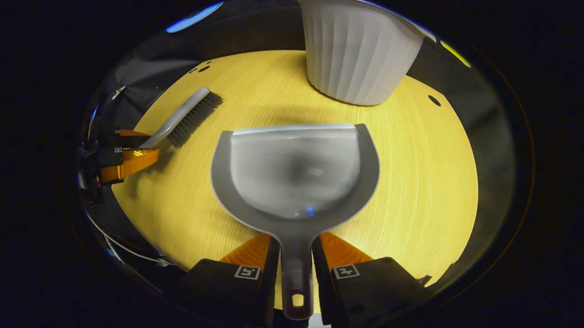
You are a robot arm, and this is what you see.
<question>Looking from the camera, how much further away is the grey dustpan seen at (296, 173) than the spot at (266, 275), in metres?</question>
<answer>0.105 m.</answer>
<question>Is the separation between the spot at (181, 125) and the camera under 0.4 m? (Y/N)</question>
<answer>Y.</answer>
<question>camera distance: the spot at (339, 166) less than the spot at (225, 92)? (Y/N)</question>
<answer>Y.</answer>
<question>For the spot at (289, 154) and the spot at (294, 92), which is farther from the camera?</question>
<answer>The spot at (294, 92).</answer>
<question>Guess how far the spot at (283, 70) is from the lens. In metres, please.</question>
<answer>0.265 m.</answer>
<question>What is the direct line distance between the grey dustpan seen at (296, 173) and the spot at (339, 166), in metres?</question>
<answer>0.052 m.</answer>
<question>Estimate how far the spot at (181, 125) lies from the spot at (294, 92) in the physical scene. In metres, please.</question>
<answer>0.218 m.</answer>
